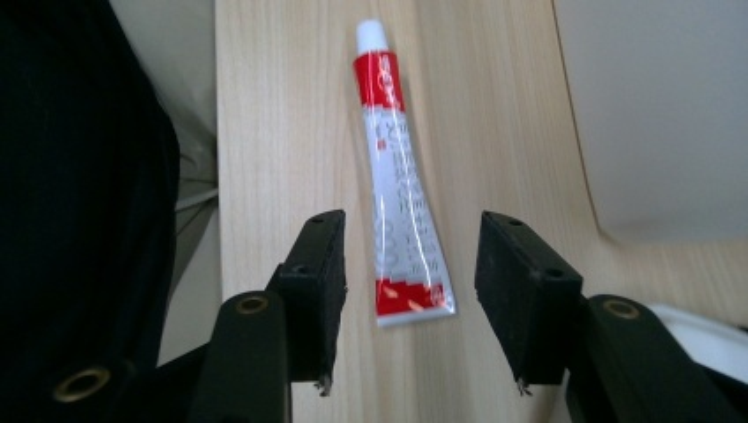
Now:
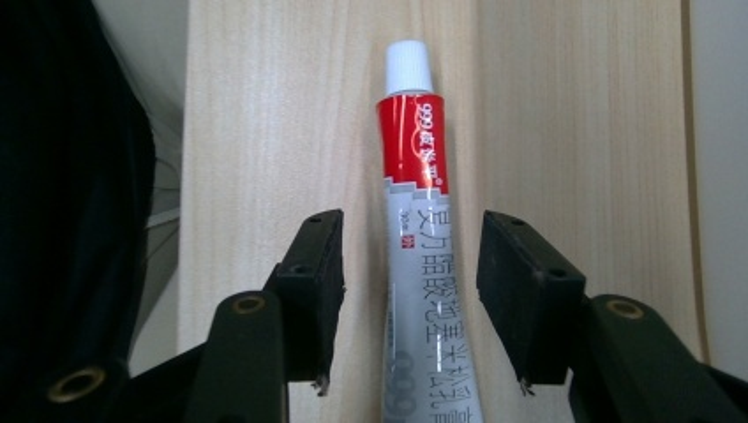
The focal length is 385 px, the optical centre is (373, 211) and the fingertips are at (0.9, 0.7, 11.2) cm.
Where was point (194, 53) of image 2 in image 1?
[222, 49]
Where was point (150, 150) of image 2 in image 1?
[176, 147]
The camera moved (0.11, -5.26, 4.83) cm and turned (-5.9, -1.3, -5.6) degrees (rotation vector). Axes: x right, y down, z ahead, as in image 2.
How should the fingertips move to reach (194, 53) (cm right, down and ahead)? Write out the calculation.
In image 1: (222, 49)
Lens distortion: small
Corrected for the turn = (222, 49) rotated by (5.9, 1.3, 5.6) degrees = (244, -13)
Shift in y = -13 - 53 = -66 px
Pixels from centre = -13 - 211 = -224 px
Depth = (focal length * move down - pixels from centre * move ahead) / shift = (385 * (-5.26) - (-224) * 4.83) / (-66) = (-2025.1 - (-1081.92)) / (-66) = -943.18 / (-66) = 14.3 cm
Right of the camera = (x - centre x) * depth / focal length = (194 - 373) * 14.3 / 385 = -6.6 cm
Down from the camera = (y - centre y) * depth / focal length = (53 - 211) * 14.3 / 385 = -5.9 cm
From the fingertips = (right, down, depth) - fingertips = (-6.6, -5.9, 14.3) - (0.9, 0.7, 11.2) = (-7.5, -6.6, 3.1) cm
If I closed now, would that point be between the fingertips? no
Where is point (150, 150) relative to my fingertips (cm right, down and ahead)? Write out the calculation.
In image 1: (176, 147)
Lens distortion: small
Corrected for the turn = (176, 147) rotated by (5.9, 1.3, 5.6) degrees = (191, 87)
Shift in y = 87 - 150 = -63 px
Pixels from centre = 87 - 211 = -124 px
Depth = (focal length * move down - pixels from centre * move ahead) / shift = (385 * (-5.26) - (-124) * 4.83) / (-63) = (-2025.1 - (-598.92)) / (-63) = -1426.18 / (-63) = 22.6 cm
Right of the camera = (x - centre x) * depth / focal length = (150 - 373) * 22.6 / 385 = -13.1 cm
Down from the camera = (y - centre y) * depth / focal length = (150 - 211) * 22.6 / 385 = -3.6 cm
From the fingertips = (right, down, depth) - fingertips = (-13.1, -3.6, 22.6) - (0.9, 0.7, 11.2) = (-14.0, -4.3, 11.4) cm
If I closed now, would that point be between the fingertips? no
